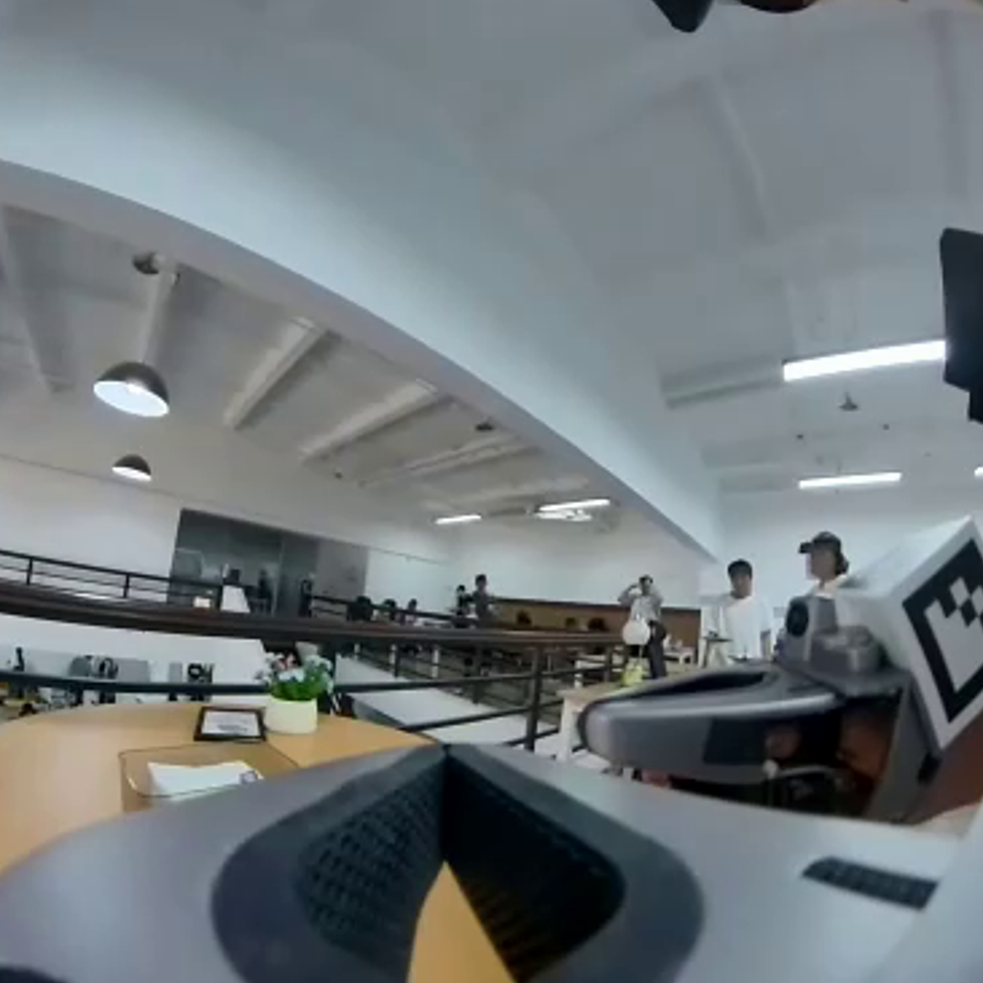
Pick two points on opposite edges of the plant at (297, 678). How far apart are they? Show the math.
Real size: about 16.0 cm
Opposite edges: (261, 678), (331, 678)
Size in the image = 331 - 261 = 70 px
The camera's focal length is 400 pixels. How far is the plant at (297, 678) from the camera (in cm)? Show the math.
Depth = focal length * real size / size in the image = 400 * 16.0 / 70 = 91.4 cm
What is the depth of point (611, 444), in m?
2.651
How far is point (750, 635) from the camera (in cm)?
254.5
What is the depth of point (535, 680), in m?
2.051
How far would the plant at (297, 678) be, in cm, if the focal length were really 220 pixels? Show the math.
Depth = focal length * real size / size in the image = 220 * 16.0 / 70 = 50.3 cm
